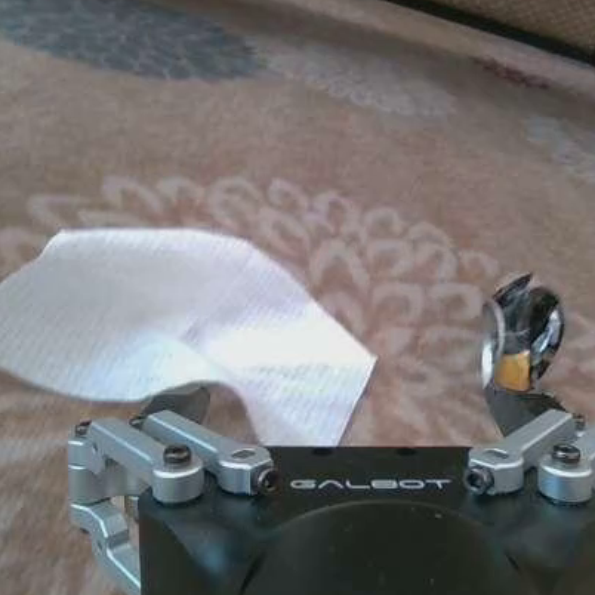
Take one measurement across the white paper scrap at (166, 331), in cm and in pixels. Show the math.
True span: about 8.7 cm
Endpoints: (153, 394), (190, 229)
Span in pixels = sqrt((190 - 153)^2 + (394 - 229)^2) = 169 px
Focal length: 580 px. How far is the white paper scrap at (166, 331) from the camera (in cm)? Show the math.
Distance = focal length * true span / span in pixels = 580 * 8.7 / 169 = 29.9 cm
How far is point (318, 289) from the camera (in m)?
0.38
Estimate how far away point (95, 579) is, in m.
0.20
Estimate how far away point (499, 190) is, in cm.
63.0
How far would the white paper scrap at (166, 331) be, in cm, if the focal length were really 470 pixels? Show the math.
Distance = focal length * true span / span in pixels = 470 * 8.7 / 169 = 24.2 cm
